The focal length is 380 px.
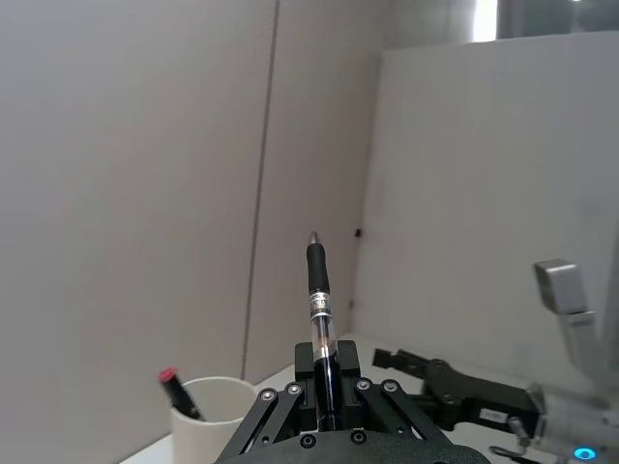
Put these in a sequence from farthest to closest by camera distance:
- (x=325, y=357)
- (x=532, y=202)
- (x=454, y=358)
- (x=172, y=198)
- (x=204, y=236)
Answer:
(x=454, y=358) > (x=532, y=202) > (x=204, y=236) > (x=172, y=198) > (x=325, y=357)

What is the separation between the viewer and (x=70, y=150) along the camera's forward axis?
34.1 cm

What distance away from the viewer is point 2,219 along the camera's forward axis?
0.302 m

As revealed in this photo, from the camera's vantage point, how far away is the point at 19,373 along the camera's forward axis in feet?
1.066

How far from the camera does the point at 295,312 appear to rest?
2.361ft

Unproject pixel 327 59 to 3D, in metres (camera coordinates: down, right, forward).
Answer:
(-0.298, 0.029, 0.678)

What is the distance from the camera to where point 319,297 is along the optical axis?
0.189 m

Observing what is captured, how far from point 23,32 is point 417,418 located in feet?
1.263

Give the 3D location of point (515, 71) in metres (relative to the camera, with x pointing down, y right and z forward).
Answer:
(-0.302, 0.396, 0.732)

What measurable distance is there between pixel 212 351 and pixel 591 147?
29.04 inches

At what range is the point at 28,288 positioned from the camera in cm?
32.4

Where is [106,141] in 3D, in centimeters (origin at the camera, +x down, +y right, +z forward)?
(-8.3, -19.9, 36.9)

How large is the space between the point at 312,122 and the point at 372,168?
0.252 m

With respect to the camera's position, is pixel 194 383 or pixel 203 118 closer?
pixel 194 383

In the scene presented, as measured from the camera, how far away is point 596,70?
67.6 centimetres

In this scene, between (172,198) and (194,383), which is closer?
(194,383)

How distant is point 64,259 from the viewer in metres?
0.346

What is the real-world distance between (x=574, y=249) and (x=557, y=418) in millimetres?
488

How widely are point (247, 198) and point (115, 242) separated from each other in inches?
8.33

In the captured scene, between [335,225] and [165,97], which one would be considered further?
[335,225]

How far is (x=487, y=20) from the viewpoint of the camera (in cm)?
161.6

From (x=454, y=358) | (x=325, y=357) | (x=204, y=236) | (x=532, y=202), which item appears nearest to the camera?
(x=325, y=357)

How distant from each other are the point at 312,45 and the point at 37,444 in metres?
0.632
